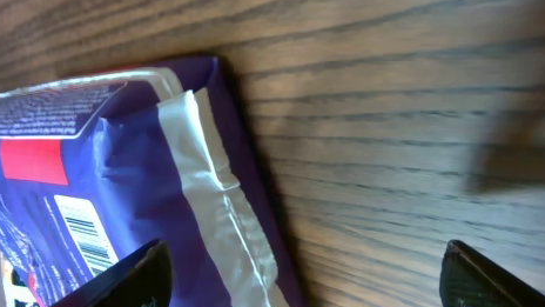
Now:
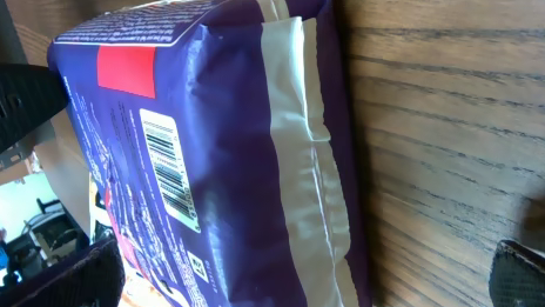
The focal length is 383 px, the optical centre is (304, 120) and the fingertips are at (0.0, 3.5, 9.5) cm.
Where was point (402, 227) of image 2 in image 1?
[326, 241]
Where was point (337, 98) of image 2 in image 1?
[239, 143]
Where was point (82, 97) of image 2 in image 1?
out of view
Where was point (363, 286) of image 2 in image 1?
[298, 303]
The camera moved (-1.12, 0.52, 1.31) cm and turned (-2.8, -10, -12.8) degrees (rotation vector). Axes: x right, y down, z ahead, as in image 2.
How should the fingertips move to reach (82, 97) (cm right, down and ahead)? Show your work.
In image 1: out of view, so can't triangulate
Depth by eye: about 13.6 cm
Right of the camera = (x - centre x) * depth / focal length = (82 - 304) * 13.6 / 383 = -7.9 cm
Down from the camera = (y - centre y) * depth / focal length = (97 - 120) * 13.6 / 383 = -0.8 cm
From the fingertips = (right, down, depth) - fingertips = (-7.9, -0.8, 13.6) - (0.0, 3.5, 9.5) = (-7.9, -4.3, 4.1) cm
Is that point where the fingertips would close? no
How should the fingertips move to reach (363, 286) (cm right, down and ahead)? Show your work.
In image 1: (298, 303)
Lens distortion: small
Corrected for the turn = (298, 303) rotated by (2.8, 10, 12.8) degrees = (326, 283)
Shift in x = 326 - 363 = -37 px
Pixels from centre = 326 - 304 = 22 px
Depth = (focal length * move right - pixels from centre * move ahead) / shift = (383 * (-1.12) - 22 * 1.31) / (-37) = (-428.96 - 28.82) / (-37) = -457.78 / (-37) = 12.4 cm
Right of the camera = (x - centre x) * depth / focal length = (363 - 304) * 12.4 / 383 = 1.9 cm
Down from the camera = (y - centre y) * depth / focal length = (286 - 120) * 12.4 / 383 = 5.4 cm
From the fingertips = (right, down, depth) - fingertips = (1.9, 5.4, 12.4) - (0.0, 3.5, 9.5) = (1.9, 1.9, 2.9) cm
Is that point where the fingertips would close? no
